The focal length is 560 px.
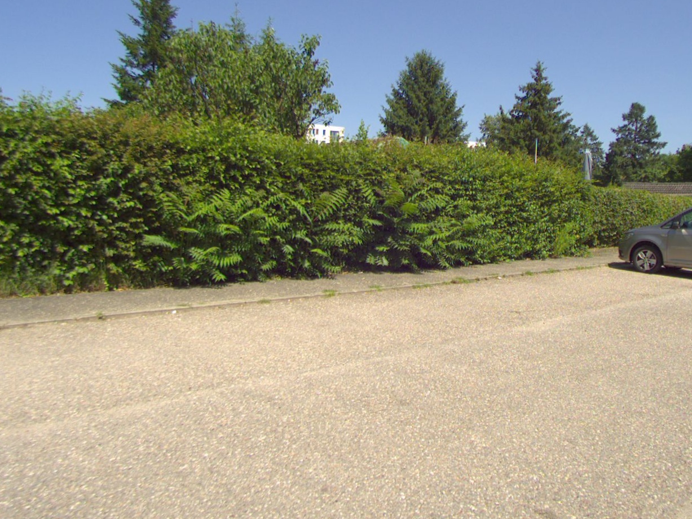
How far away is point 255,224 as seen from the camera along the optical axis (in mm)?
8696

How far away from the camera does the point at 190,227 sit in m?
8.24

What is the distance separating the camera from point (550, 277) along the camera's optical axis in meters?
10.6

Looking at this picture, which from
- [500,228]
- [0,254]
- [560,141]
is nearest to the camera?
[0,254]

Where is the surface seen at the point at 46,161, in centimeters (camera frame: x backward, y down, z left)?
(-710, -117, 370)

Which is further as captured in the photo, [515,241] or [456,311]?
[515,241]

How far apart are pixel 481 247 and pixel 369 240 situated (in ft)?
9.81

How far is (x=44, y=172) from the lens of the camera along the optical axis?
721 cm

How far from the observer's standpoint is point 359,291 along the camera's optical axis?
328 inches

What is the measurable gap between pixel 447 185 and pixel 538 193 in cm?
356

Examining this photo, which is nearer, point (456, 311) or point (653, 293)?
point (456, 311)

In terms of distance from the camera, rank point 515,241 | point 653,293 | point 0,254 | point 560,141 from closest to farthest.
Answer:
1. point 0,254
2. point 653,293
3. point 515,241
4. point 560,141

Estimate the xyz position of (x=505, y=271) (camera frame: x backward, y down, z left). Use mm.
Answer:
(-10788, 217, -3113)

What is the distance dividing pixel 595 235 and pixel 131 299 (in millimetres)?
14061

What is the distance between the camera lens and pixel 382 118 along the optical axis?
43.6 metres

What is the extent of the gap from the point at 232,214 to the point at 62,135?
244 centimetres

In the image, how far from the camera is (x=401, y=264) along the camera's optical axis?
1071 cm

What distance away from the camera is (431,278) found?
31.8 ft

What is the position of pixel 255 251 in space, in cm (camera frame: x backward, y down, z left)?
(-880, -13, 141)

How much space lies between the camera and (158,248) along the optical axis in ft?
26.9

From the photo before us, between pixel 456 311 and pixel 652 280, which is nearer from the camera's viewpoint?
pixel 456 311

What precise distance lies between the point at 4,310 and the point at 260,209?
377 centimetres

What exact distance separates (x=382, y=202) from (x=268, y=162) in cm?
263
